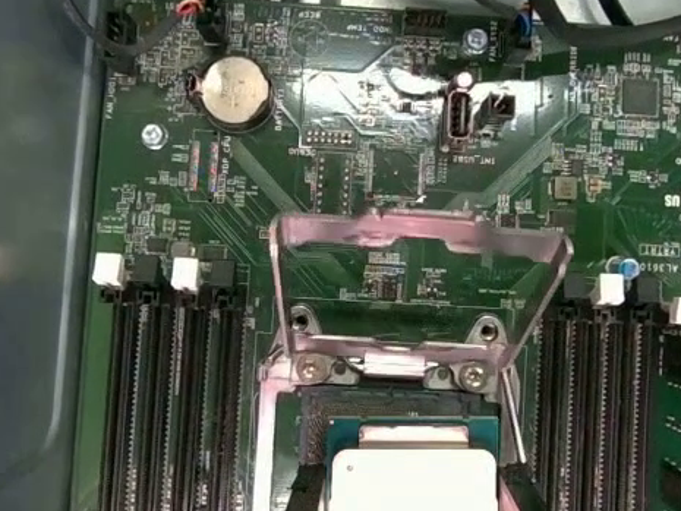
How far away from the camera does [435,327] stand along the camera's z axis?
17.1 cm

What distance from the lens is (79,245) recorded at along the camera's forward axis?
0.564 feet

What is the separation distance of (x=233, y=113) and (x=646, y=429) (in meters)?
0.151

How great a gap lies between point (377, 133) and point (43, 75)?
8.9cm

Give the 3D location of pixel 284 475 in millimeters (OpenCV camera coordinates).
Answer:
(-16, 63, 169)

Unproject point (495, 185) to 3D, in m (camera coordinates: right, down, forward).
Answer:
(0.047, -0.021, 0.173)

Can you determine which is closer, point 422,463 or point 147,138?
point 422,463

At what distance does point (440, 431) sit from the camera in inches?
5.98

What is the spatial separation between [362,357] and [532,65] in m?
0.103

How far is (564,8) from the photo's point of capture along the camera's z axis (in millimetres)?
186

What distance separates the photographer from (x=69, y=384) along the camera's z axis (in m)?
0.170

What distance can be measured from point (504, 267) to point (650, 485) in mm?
76

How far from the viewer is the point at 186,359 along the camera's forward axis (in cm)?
17.0

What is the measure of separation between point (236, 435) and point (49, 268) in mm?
69

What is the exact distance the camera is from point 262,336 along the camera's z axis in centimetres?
17.2

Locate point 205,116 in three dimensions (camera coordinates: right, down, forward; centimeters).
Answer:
(-4.0, -4.2, 17.5)

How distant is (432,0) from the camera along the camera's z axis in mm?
188

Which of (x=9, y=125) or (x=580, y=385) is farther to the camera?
(x=580, y=385)

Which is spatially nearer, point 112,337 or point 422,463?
point 422,463

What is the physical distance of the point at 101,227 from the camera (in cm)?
17.5

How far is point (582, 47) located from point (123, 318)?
15.3 cm
